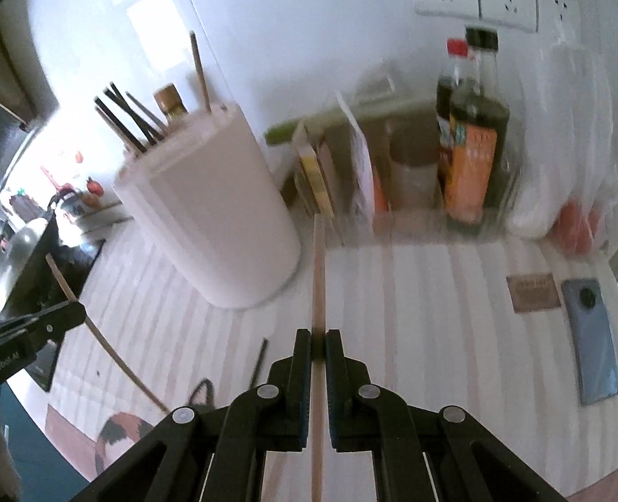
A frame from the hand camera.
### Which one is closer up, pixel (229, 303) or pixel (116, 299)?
pixel (229, 303)

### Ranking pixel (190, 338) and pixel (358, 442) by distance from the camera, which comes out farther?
pixel (190, 338)

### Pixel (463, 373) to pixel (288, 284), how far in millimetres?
about 204 millimeters

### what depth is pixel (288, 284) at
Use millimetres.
about 304 millimeters

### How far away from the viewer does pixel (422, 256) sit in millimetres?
about 282 millimeters

